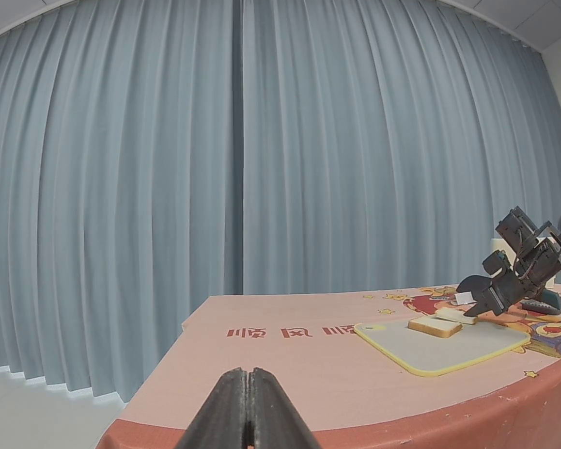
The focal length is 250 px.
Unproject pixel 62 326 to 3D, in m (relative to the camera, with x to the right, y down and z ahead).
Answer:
(-1.200, 0.557, 1.011)

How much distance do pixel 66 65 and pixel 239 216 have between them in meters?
1.60

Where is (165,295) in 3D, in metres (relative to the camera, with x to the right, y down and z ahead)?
(-0.561, 0.348, 1.132)

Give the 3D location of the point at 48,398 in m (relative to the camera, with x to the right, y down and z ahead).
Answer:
(-1.284, 0.984, 0.851)

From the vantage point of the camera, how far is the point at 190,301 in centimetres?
112.0

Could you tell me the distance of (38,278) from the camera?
3.343 feet

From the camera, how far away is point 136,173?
1171 mm

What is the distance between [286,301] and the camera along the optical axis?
64.6 cm

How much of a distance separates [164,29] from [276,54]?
0.71 m

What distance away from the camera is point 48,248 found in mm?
1058

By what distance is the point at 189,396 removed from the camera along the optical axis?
0.21m

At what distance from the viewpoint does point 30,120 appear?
108.1 centimetres

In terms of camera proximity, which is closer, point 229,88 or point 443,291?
point 443,291

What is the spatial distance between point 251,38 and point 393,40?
93.6cm

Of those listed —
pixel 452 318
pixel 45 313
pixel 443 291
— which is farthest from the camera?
pixel 45 313

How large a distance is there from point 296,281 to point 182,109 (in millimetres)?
1066

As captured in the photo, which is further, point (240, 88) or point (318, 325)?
point (240, 88)

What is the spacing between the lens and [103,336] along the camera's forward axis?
107.3cm

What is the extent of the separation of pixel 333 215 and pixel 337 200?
3.12 inches

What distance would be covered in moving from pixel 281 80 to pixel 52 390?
7.367 feet

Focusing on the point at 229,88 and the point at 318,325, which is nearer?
the point at 318,325

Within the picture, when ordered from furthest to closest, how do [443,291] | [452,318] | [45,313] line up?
1. [45,313]
2. [443,291]
3. [452,318]

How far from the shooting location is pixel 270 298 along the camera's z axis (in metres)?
0.67
